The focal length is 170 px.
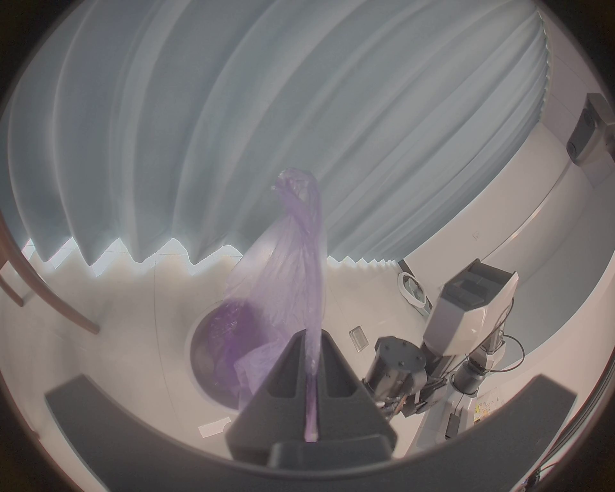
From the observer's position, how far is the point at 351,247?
3.049ft

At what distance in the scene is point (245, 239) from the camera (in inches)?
21.23

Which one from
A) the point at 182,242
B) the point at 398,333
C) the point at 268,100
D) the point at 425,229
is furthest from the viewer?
the point at 425,229

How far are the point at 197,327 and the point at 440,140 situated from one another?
90.5 centimetres

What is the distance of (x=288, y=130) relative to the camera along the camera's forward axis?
32.0cm

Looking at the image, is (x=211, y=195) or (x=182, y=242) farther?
(x=182, y=242)

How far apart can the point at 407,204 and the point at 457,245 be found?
1168mm

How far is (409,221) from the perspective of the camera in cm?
91.5

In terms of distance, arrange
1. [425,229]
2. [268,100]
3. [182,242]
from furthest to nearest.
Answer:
1. [425,229]
2. [182,242]
3. [268,100]

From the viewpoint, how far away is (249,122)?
0.796 ft

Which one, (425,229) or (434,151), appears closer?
(434,151)

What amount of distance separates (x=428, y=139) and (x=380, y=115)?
0.255 metres

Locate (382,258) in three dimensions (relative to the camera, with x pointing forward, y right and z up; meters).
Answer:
(1.335, 0.641, -0.100)

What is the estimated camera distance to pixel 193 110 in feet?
0.682

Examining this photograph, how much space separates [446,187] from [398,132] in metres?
0.628

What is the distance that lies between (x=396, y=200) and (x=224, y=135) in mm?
753

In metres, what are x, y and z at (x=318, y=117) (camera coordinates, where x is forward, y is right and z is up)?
(0.314, 0.026, 0.289)

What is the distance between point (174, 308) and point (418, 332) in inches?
64.26

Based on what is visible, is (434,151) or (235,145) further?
(434,151)

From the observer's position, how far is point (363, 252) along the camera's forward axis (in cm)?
110.6

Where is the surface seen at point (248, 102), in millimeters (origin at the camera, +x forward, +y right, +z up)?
(216, -100, 244)

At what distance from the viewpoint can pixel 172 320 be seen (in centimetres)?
36.3

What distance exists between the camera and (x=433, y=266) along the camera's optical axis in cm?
149.9
